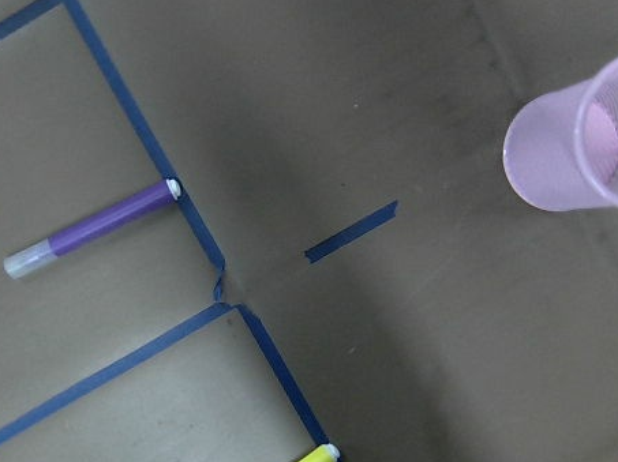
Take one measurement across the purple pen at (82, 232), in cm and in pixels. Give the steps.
Real size ≈ 13.6 cm
Edge pixels: (7, 271), (178, 185)
Apparent size = √((178 − 7)² + (271 − 185)²) = 191 px
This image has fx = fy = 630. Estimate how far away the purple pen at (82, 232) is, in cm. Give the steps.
Distance = focal length × real size ÷ apparent size = 630 × 13.6 ÷ 191 = 44.9 cm
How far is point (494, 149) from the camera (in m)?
0.435
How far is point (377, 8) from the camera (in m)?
0.426
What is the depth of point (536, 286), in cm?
44.5
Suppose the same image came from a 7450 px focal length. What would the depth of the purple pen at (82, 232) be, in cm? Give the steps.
Distance = focal length × real size ÷ apparent size = 7450 × 13.6 ÷ 191 = 530.5 cm
